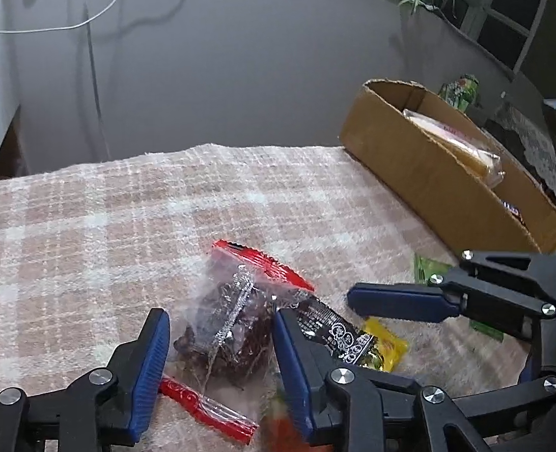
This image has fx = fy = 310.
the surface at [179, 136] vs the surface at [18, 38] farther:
The surface at [179, 136].
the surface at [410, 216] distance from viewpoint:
23.4 centimeters.
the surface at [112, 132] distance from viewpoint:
53.4 centimeters.
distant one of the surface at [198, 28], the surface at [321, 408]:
The surface at [198, 28].
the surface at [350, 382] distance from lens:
7.7 centimeters.
